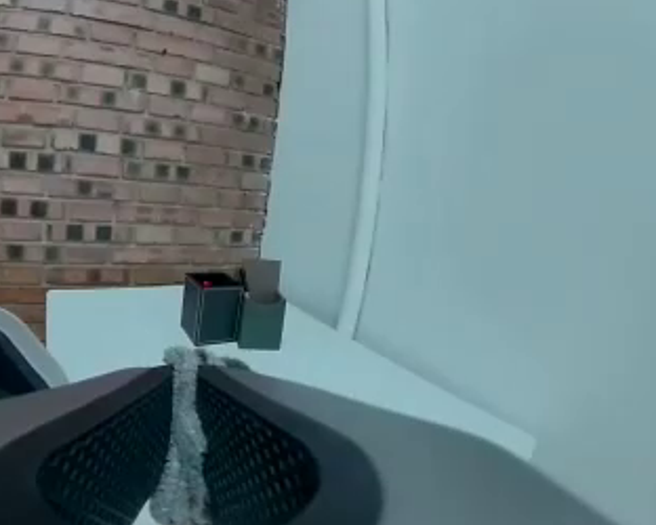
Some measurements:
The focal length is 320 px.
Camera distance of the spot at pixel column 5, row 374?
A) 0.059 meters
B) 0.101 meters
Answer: B)
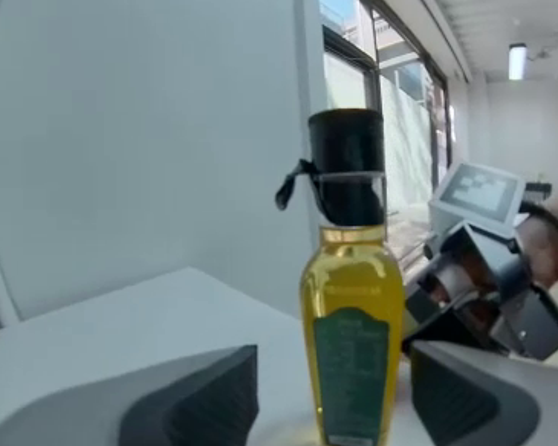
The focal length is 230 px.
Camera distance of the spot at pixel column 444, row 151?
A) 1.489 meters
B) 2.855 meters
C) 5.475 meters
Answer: B)
